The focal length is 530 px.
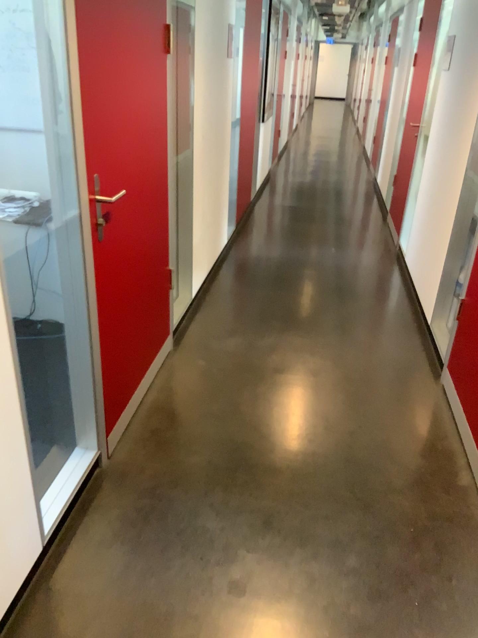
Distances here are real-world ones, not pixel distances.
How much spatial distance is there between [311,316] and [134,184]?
5.90 ft

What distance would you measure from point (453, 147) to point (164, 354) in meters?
2.17

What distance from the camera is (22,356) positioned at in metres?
2.12

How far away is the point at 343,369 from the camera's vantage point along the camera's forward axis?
2973 mm

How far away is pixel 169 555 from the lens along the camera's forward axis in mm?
1786

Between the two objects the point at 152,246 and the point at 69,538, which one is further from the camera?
the point at 152,246

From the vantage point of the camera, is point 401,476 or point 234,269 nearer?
point 401,476

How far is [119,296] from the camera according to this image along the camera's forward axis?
218 centimetres

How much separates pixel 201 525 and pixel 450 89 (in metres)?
3.06

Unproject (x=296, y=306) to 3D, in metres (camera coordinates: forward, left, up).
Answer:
(3.72, -0.41, 0.04)

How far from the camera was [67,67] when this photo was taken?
1528 mm

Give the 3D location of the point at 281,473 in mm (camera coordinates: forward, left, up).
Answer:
(2178, -177, -659)

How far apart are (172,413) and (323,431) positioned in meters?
0.71

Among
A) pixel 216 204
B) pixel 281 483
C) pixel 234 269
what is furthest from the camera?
pixel 234 269

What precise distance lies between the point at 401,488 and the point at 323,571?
1.77 ft

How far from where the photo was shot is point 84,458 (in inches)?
78.9

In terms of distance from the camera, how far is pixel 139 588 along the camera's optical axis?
1670 millimetres

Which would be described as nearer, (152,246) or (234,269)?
(152,246)

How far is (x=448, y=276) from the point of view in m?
3.11

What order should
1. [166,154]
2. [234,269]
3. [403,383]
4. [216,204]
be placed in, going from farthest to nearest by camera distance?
[234,269] → [216,204] → [403,383] → [166,154]

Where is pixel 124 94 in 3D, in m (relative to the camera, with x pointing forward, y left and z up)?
(1.91, 0.41, 0.78)

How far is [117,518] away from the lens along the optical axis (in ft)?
6.31

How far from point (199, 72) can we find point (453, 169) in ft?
5.32
